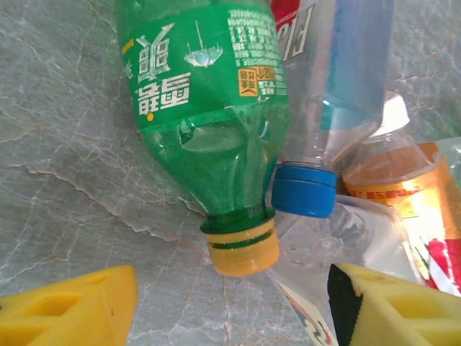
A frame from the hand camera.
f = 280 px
Q: Along the gripper's own up/down axis, how far is the yellow-capped green bottle near (202, 108) from the gripper's pointing line?
A: Up by 2.0 inches
Q: What is the depth gap between the gripper fingertips and the yellow-capped green bottle near (202, 108), along the approach direction only?
A: Approx. 0.8 inches
Q: How far should the hand move laterally to line up with the yellow-capped green bottle near (202, 108)?
A: Left by 0.4 inches
